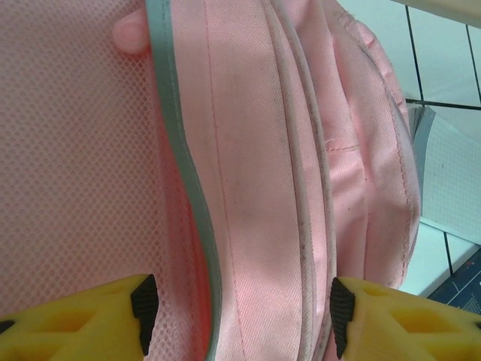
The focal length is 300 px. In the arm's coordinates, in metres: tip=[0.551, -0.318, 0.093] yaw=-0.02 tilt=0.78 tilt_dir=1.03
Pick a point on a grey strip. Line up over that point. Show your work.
Grey strip: pixel (159, 15)
Spot straight below the gripper: (224, 284)
Error right in the picture ≈ -0.029 m
Error up in the picture ≈ 0.096 m
Picture right, in the arm's axes = (cos(yaw), sin(yaw)) = (cos(-0.02), sin(-0.02)) = (1.000, -0.020)
Picture up, in the arm's axes = (-sin(yaw), cos(yaw)) = (0.020, 1.000)
Move = error right × picture right + error up × picture up = -0.029 × (1.000, -0.020) + 0.096 × (0.020, 1.000) = (-0.027, 0.097) m
Target = tip + move = (0.551, -0.318) + (-0.027, 0.097) = (0.524, -0.221) m
Length of the move = √((-0.027)² + 0.097²) = 0.101 m
Lined up before moving (within 0.02 m)? 0.101 ≥ 0.02, so no
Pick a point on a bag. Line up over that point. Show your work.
Bag: pixel (233, 162)
Spot straight below the gripper: (224, 284)
Error right in the picture ≈ 0.003 m
Error up in the picture ≈ 0.046 m
Picture right, in the arm's axes = (cos(yaw), sin(yaw)) = (cos(-0.02), sin(-0.02)) = (1.000, -0.020)
Picture up, in the arm's axes = (-sin(yaw), cos(yaw)) = (0.020, 1.000)
Move = error right × picture right + error up × picture up = 0.003 × (1.000, -0.020) + 0.046 × (0.020, 1.000) = (0.004, 0.046) m
Target = tip + move = (0.551, -0.318) + (0.004, 0.046) = (0.555, -0.272) m
Length of the move = √(0.004² + 0.046²) = 0.046 m
Lined up before moving (within 0.02 m)? 0.046 ≥ 0.02, so no
